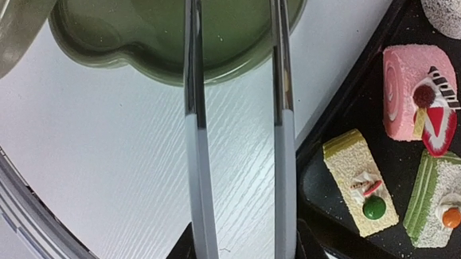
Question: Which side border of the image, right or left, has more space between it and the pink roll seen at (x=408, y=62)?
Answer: left

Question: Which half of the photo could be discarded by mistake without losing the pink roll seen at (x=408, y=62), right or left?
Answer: left

